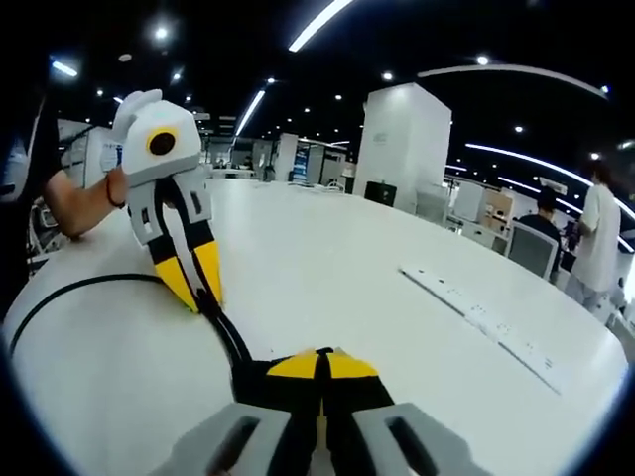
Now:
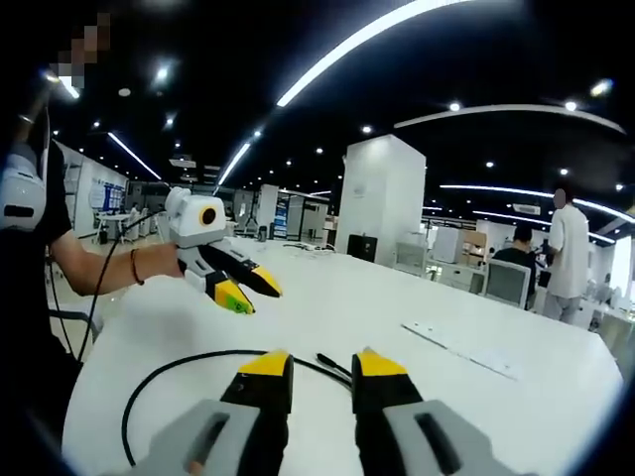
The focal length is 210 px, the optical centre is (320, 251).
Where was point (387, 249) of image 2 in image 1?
[406, 199]
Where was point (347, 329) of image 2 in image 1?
[308, 264]
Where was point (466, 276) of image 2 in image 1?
[488, 238]
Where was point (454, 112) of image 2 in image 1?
[482, 66]
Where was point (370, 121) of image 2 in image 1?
[391, 68]
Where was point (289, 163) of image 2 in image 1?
[307, 110]
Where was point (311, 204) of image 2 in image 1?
[332, 154]
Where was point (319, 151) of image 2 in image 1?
[338, 98]
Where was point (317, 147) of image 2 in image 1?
[335, 93]
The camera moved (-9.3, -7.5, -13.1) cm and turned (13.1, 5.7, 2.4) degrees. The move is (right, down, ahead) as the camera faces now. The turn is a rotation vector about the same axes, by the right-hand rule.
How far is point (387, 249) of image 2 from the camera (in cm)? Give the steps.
Match in image 1: (406, 199)
Lens distortion: too large to triangulate
Depth by eye ≈ 286.3 cm
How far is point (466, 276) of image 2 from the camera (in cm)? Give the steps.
Match in image 1: (488, 238)
Lens distortion: too large to triangulate
Depth by eye ≈ 180.3 cm
